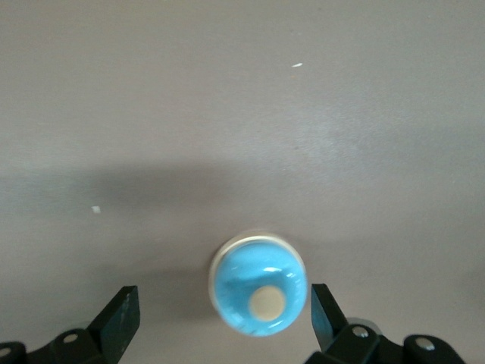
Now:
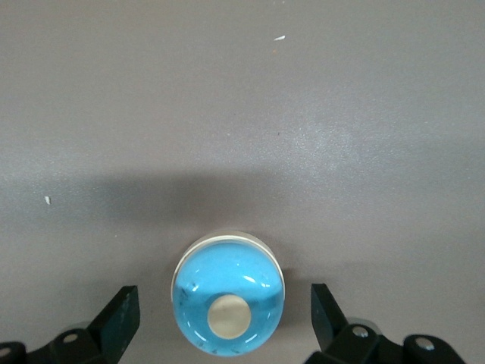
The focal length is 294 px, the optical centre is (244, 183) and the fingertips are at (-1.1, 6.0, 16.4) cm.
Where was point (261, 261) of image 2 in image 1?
[283, 255]
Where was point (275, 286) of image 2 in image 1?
[299, 276]
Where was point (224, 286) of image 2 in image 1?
[261, 279]
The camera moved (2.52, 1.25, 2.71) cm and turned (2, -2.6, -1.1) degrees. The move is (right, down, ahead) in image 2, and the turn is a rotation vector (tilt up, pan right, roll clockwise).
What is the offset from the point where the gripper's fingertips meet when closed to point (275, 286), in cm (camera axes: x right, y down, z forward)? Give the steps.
In image 1: (299, 276)
Lens distortion: small
Without the rotation = (299, 276) rotated by (-2, 2.6, 1.1) degrees = (312, 290)
Shift in x = 312 - 275 = 37 px
Pixels from centre = 312 - 244 = 68 px
Depth = (focal length * move right - pixels from centre * move ahead) / shift = (294 * 2.52 - 68 * 2.71) / 37 = (740.88 - 184.28) / 37 = 556.6 / 37 = 15.0 cm
Right of the camera = (x - centre x) * depth / focal length = (275 - 244) * 15.0 / 294 = 1.6 cm
Down from the camera = (y - centre y) * depth / focal length = (286 - 183) * 15.0 / 294 = 5.3 cm
From the fingertips = (right, down, depth) - fingertips = (1.6, 5.3, 15.0) - (-1.1, 6.0, 16.4) = (2.7, -0.7, -1.4) cm
Is that point where the fingertips would close? maybe
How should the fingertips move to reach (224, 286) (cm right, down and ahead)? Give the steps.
In image 1: (261, 279)
Lens distortion: small
Without the rotation = (261, 279) rotated by (-2, 2.6, 1.1) degrees = (273, 291)
Shift in x = 273 - 224 = 49 px
Pixels from centre = 273 - 244 = 29 px
Depth = (focal length * move right - pixels from centre * move ahead) / shift = (294 * 2.52 - 29 * 2.71) / 49 = (740.88 - 78.59) / 49 = 662.29 / 49 = 13.5 cm
Right of the camera = (x - centre x) * depth / focal length = (224 - 244) * 13.5 / 294 = -0.9 cm
Down from the camera = (y - centre y) * depth / focal length = (286 - 183) * 13.5 / 294 = 4.7 cm
From the fingertips = (right, down, depth) - fingertips = (-0.9, 4.7, 13.5) - (-1.1, 6.0, 16.4) = (0.2, -1.3, -2.9) cm
Is that point where the fingertips would close? maybe
